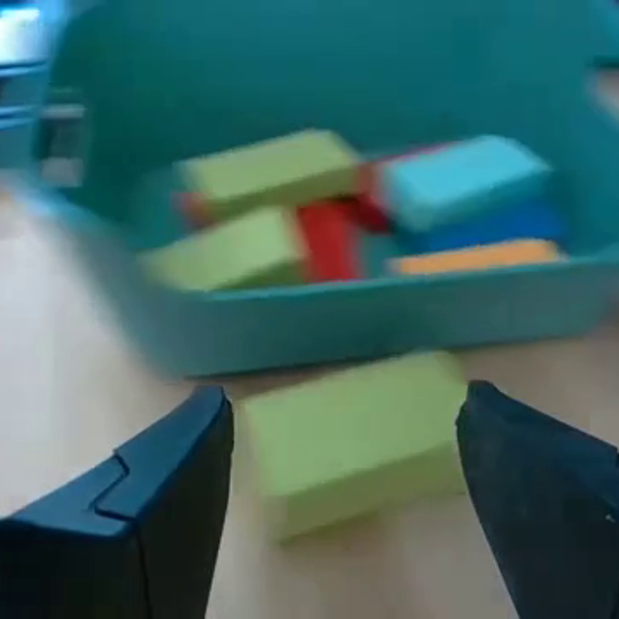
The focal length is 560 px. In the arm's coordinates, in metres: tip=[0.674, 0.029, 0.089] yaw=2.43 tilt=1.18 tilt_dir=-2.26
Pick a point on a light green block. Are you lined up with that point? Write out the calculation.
Light green block: pixel (349, 430)
Where the gripper would land if lowered straight down: (340, 555)
Error right in the image ≈ 0.003 m
Error up in the image ≈ 0.020 m
Image right, in the arm's axes = (cos(yaw), sin(yaw)) = (cos(2.43), sin(2.43)) = (-0.757, 0.653)
Image up, in the arm's axes = (-sin(yaw), cos(yaw)) = (-0.653, -0.757)
Move = error right × image right + error up × image up = 0.003 × (-0.757, 0.653) + 0.020 × (-0.653, -0.757) = (-0.015, -0.013) m
New position = tip + move = (0.674, 0.029) + (-0.015, -0.013) = (0.659, 0.016) m
Distance to move = √((-0.015)² + (-0.013)²) = 0.01985 m
Lined up (within 0.02 m)? 0.01985 < 0.02, so yes
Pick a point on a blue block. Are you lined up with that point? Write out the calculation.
Blue block: pixel (449, 183)
Where the gripper would land if lowered straight down: (340, 555)
Error right in the image ≈ 0.050 m
Error up in the image ≈ 0.132 m
Image right, in the arm's axes = (cos(yaw), sin(yaw)) = (cos(2.43), sin(2.43)) = (-0.757, 0.653)
Image up, in the arm's axes = (-sin(yaw), cos(yaw)) = (-0.653, -0.757)
Move = error right × image right + error up × image up = 0.050 × (-0.757, 0.653) + 0.132 × (-0.653, -0.757) = (-0.124, -0.067) m
New position = tip + move = (0.674, 0.029) + (-0.124, -0.067) = (0.550, -0.038) m
Distance to move = √((-0.124)² + (-0.067)²) = 0.141 m
Lined up (within 0.02 m)? 0.141 ≥ 0.02, so no
